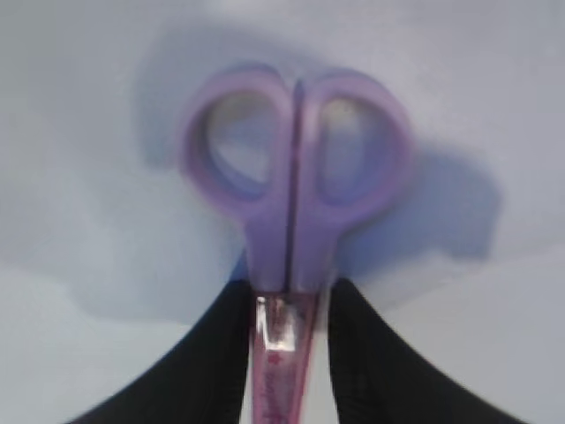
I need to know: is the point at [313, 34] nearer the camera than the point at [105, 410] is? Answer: no
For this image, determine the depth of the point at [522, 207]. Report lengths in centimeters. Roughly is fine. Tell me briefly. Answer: 10 cm, roughly.
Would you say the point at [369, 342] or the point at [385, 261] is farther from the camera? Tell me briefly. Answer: The point at [385, 261], it's more distant.
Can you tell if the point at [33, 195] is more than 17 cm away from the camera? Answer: no
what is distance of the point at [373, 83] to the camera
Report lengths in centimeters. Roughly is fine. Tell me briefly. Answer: I'd say 9 cm.
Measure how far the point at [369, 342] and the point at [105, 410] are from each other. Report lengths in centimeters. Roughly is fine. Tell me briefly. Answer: About 5 cm apart.
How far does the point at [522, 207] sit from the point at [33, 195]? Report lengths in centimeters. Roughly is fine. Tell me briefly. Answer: I get 11 cm.
